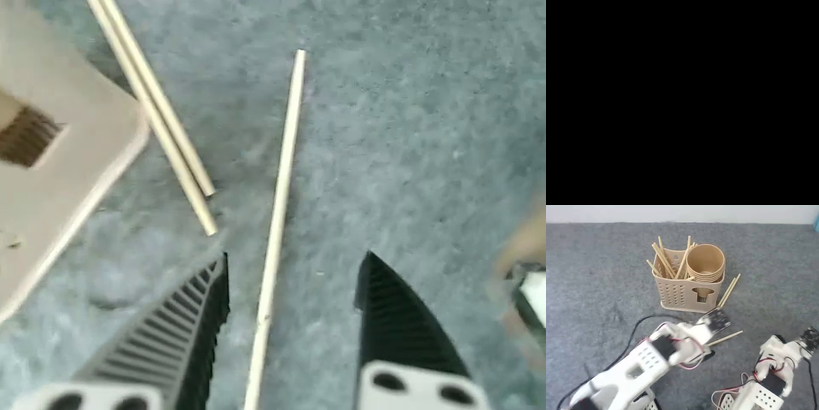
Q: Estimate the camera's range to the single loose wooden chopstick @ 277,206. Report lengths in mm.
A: 195 mm
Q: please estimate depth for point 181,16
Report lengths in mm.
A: 216 mm
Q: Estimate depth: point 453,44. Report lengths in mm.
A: 195 mm
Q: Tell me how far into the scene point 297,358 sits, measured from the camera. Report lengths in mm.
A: 188 mm
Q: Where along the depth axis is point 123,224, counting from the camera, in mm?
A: 205 mm
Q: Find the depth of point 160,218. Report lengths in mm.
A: 203 mm
